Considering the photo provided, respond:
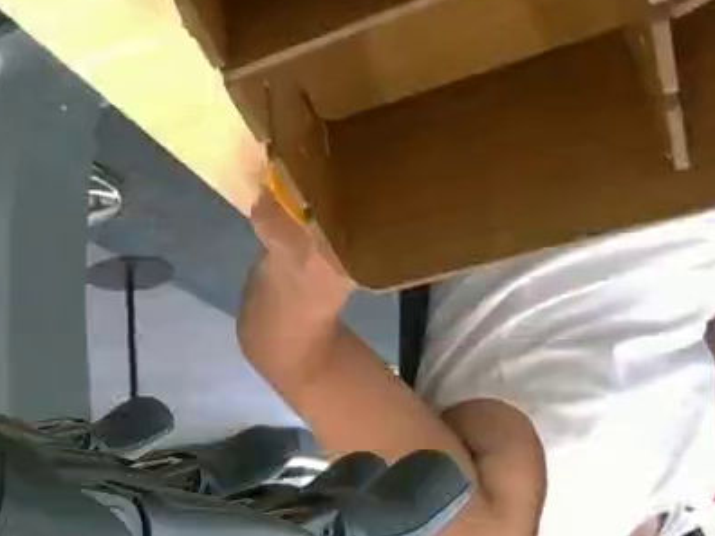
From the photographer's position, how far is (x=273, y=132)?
0.218 meters

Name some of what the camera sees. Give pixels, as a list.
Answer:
- box [558, 80]

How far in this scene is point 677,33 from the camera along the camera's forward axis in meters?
0.243

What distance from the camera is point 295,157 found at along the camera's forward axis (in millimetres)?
230

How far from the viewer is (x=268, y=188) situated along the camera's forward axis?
17.91 inches
